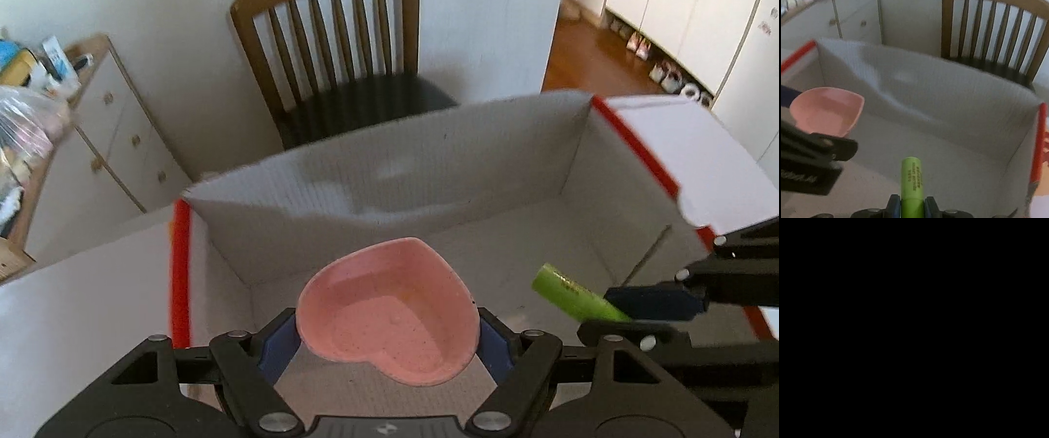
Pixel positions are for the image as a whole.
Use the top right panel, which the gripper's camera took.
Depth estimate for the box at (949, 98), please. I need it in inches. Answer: 9.6 inches
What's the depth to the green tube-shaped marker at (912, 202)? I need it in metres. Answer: 0.123 metres
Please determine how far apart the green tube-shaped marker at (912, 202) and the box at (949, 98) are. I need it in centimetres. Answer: 14.2 centimetres
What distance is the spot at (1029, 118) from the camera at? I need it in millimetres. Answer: 209 millimetres
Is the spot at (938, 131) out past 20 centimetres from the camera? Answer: yes
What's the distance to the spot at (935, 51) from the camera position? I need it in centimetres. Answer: 107.9 centimetres
